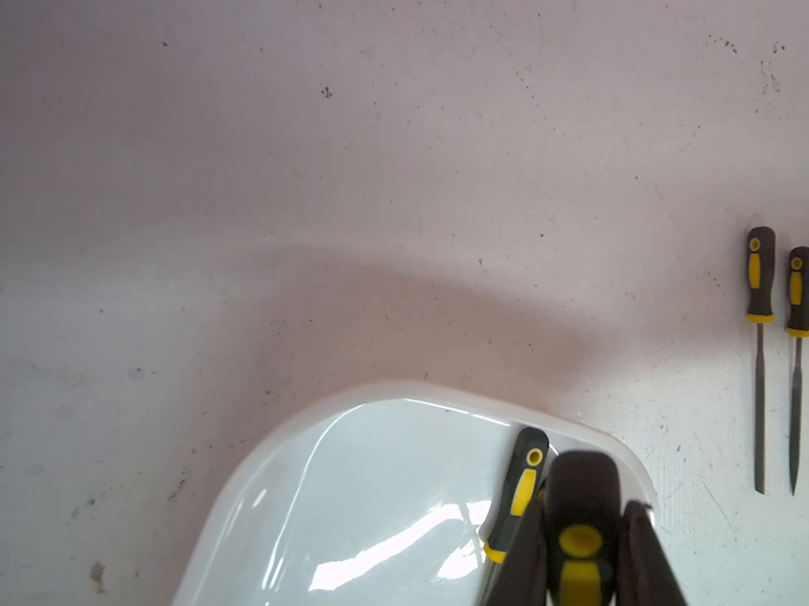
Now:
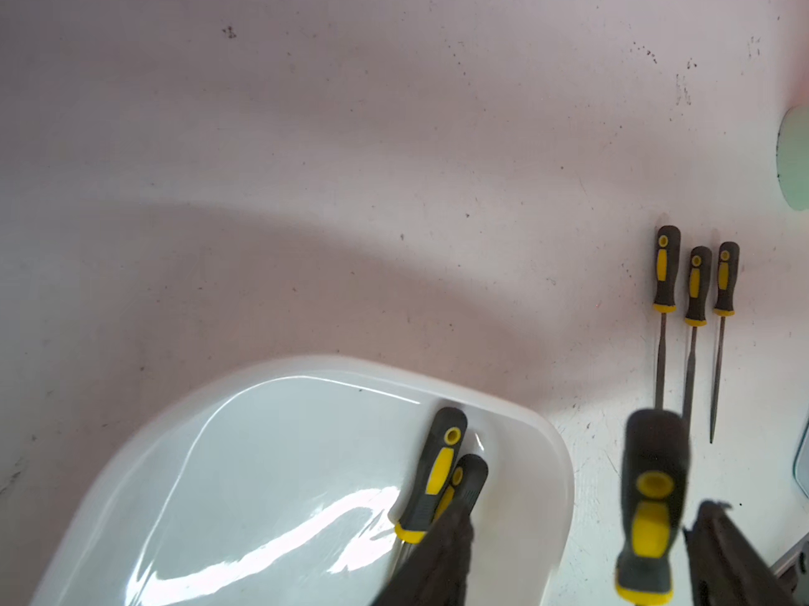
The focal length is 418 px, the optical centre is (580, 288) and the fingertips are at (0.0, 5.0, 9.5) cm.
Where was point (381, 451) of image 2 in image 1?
[468, 469]
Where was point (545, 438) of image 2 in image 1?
[624, 465]
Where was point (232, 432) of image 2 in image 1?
[340, 448]
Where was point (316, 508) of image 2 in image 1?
[411, 519]
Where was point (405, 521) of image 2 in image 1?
[492, 541]
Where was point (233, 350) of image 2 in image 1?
[338, 375]
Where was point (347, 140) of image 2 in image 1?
[426, 175]
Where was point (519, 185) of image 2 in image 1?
[592, 199]
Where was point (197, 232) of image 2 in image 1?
[305, 270]
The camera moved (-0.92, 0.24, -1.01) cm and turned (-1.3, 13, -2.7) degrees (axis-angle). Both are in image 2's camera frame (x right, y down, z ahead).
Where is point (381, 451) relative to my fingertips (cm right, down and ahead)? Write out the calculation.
Match in image 1: (468, 469)
Lens distortion: small
Without the rotation = (468, 469) rotated by (1.3, -13, 2.7) degrees = (350, 466)
Parallax in x = 350 − 381 = -31 px
Pixels from centre = 350 − 580 = -230 px
Depth = (focal length × move right − pixels from centre × move ahead) ÷ parallax = (418 × (-0.92) − (-230) × (-1.01)) ÷ (-31) = (-384.56 − 232.3) ÷ (-31) = -616.86 ÷ (-31) = 19.9 cm
Right of the camera ≈ -9.5 cm
Down from the camera ≈ 7.3 cm
From the fingertips = (right, down, depth) − fingertips = (-9.5, 7.3, 19.9) − (0.0, 5.0, 9.5) = (-9.5, 2.3, 10.4) cm
Between the fingers? no
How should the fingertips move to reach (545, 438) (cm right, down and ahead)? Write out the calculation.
Match in image 1: (624, 465)
Lens distortion: small
Without the rotation = (624, 465) rotated by (1.3, -13, 2.7) degrees = (521, 454)
Parallax in x = 521 − 545 = -24 px
Pixels from centre = 521 − 580 = -59 px
Depth = (focal length × move right − pixels from centre × move ahead) ÷ parallax = (418 × (-0.92) − (-59) × (-1.01)) ÷ (-24) = (-384.56 − 59.59) ÷ (-24) = -444.15 ÷ (-24) = 18.5 cm
Right of the camera ≈ -1.5 cm
Down from the camera ≈ 6.2 cm
From the fingertips = (right, down, depth) − fingertips = (-1.5, 6.2, 18.5) − (0.0, 5.0, 9.5) = (-1.5, 1.2, 9.0) cm
Between the fingers? no
